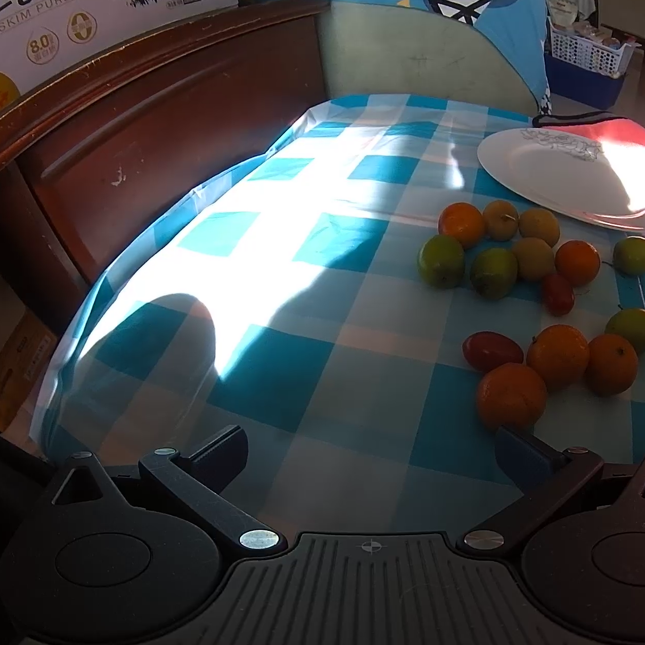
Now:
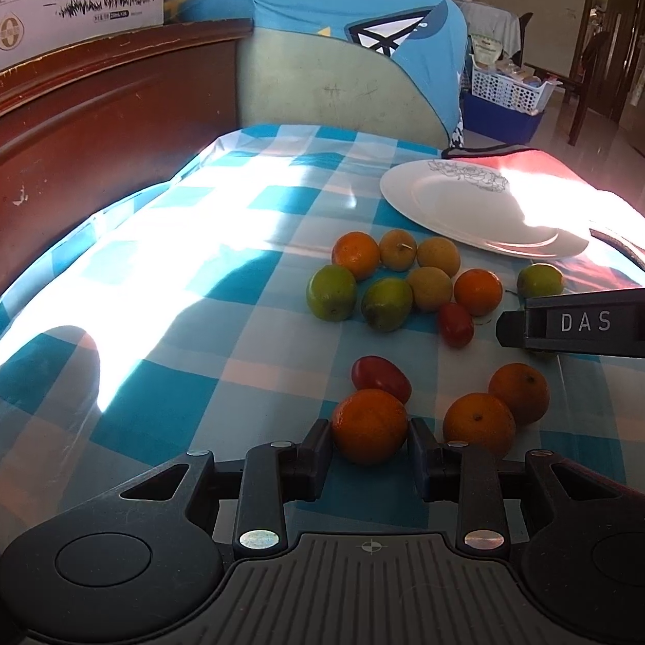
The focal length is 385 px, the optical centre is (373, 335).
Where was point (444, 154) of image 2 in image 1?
[535, 122]
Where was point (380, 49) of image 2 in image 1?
[462, 18]
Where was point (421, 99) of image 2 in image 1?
[507, 67]
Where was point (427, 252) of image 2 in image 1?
[529, 223]
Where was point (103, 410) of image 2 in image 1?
[219, 374]
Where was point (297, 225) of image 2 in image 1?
[400, 195]
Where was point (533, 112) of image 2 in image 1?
[615, 75]
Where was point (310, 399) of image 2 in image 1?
[423, 363]
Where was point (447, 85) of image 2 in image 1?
[532, 53]
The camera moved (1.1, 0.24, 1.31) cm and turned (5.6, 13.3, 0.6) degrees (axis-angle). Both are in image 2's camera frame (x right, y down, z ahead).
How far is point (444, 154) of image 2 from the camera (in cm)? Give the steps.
In image 1: (535, 122)
Lens distortion: too large to triangulate
Depth ≈ 45.6 cm
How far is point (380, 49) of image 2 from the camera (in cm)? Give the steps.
In image 1: (462, 18)
Lens distortion: too large to triangulate
Depth ≈ 40.1 cm
